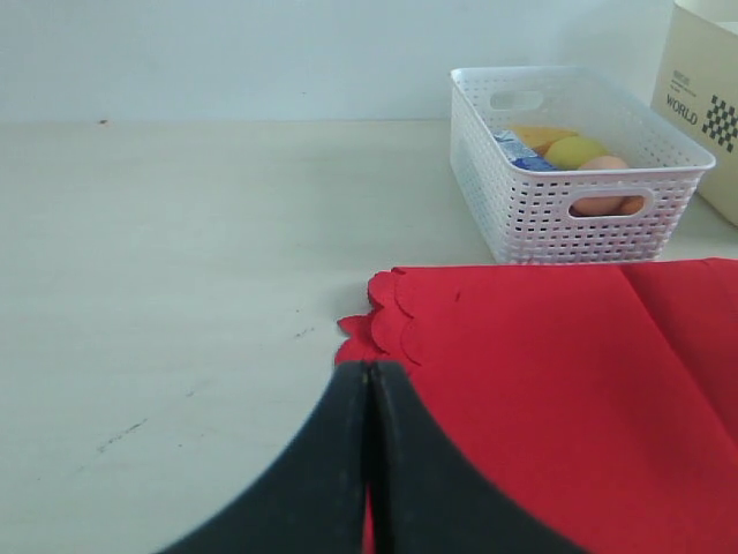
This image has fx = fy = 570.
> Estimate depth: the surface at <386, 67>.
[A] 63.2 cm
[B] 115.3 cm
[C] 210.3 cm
[A]
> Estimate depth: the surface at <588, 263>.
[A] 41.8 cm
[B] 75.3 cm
[A]
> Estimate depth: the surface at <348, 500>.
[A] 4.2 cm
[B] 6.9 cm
[B]
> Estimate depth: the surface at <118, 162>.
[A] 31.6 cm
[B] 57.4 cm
[B]
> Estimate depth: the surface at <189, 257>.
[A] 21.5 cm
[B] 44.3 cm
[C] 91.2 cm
[B]
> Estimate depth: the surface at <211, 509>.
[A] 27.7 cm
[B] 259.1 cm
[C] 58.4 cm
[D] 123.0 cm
[A]
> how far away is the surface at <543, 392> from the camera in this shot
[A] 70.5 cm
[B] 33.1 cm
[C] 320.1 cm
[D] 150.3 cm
[B]
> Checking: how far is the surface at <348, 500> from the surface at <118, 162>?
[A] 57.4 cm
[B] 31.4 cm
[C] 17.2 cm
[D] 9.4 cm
[A]
